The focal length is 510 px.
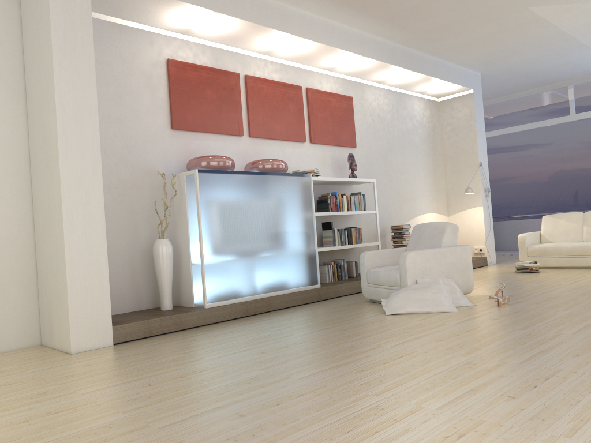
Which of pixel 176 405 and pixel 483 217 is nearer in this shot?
pixel 176 405

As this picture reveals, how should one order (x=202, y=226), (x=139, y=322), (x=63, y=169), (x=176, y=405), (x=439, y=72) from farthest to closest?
(x=439, y=72) → (x=202, y=226) → (x=139, y=322) → (x=63, y=169) → (x=176, y=405)

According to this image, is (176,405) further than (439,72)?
No

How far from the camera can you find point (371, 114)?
833 cm

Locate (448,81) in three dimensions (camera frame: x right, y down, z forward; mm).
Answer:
(2619, -2392, 8746)

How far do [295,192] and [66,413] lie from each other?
386 cm

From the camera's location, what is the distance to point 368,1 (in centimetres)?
620

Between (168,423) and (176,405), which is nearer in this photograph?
(168,423)

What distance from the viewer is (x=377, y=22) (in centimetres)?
686

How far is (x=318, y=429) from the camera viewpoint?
2.19 m

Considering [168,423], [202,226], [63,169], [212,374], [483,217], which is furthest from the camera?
[483,217]

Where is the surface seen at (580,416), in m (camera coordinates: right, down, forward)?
(1.18, 0.81, 2.11)

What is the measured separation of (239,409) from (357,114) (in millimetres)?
6280

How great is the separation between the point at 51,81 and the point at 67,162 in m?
0.69

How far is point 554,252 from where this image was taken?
25.9ft

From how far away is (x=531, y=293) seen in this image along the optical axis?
5.60m

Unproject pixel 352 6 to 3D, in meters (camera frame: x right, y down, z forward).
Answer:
(0.70, -2.65, 6.31)

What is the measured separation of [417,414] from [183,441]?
1.02 meters

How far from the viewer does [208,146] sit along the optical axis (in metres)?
6.06

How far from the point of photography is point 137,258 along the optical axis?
17.5ft

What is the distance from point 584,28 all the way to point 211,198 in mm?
6294

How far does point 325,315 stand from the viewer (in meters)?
5.12

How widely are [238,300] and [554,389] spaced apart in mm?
3437
